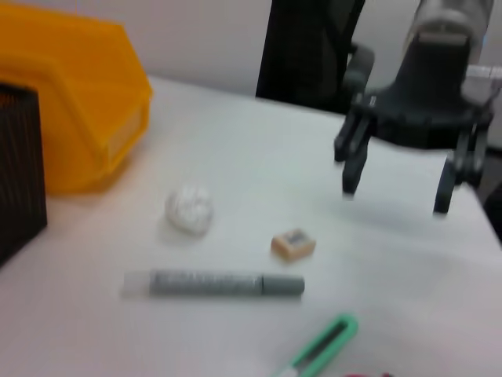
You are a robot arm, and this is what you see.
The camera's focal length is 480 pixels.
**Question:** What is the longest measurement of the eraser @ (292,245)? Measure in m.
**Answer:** roughly 0.034 meters

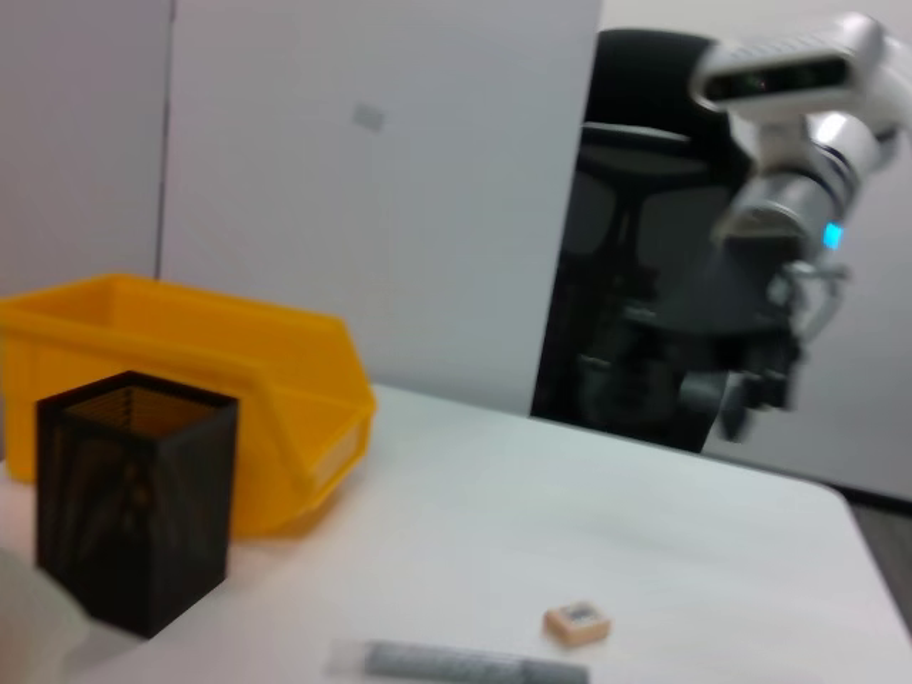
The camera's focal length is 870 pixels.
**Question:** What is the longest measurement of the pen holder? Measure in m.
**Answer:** roughly 0.133 meters

